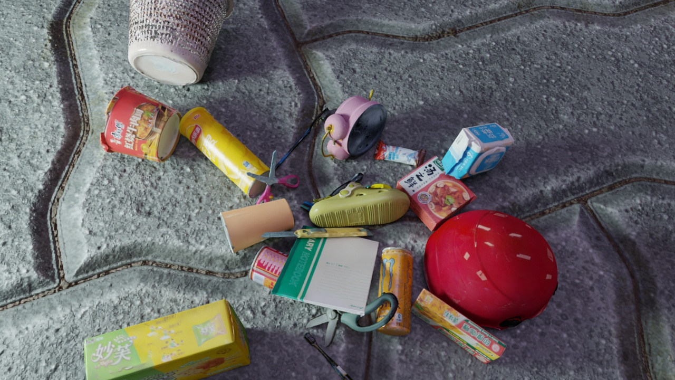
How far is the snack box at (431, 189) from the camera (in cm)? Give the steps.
Edge pixels: (417, 167), (454, 214)
True span ≈ 11.8 cm
Apparent span = √((454 − 417)² + (214 − 167)²) = 60 px
Focal length ≈ 480 px
Depth = focal length × true span / apparent span = 480 × 11.8 / 60 = 94.4 cm
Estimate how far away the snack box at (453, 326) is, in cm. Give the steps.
Edge pixels: (416, 300), (500, 356)
True span ≈ 17.0 cm
Apparent span = √((500 − 416)² + (356 − 300)²) = 101 px
Depth = focal length × true span / apparent span = 480 × 17.0 / 101 = 80.8 cm
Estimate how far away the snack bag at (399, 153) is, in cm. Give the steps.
Edge pixels: (375, 149), (423, 160)
True span ≈ 10.2 cm
Apparent span = √((423 − 375)² + (160 − 149)²) = 49 px
Depth = focal length × true span / apparent span = 480 × 10.2 / 49 = 99.9 cm
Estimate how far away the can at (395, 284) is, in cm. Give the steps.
Edge pixels: (398, 247), (392, 335)
True span ≈ 15.5 cm
Apparent span = √((398 − 392)² + (335 − 247)²) = 88 px
Depth = focal length × true span / apparent span = 480 × 15.5 / 88 = 84.5 cm
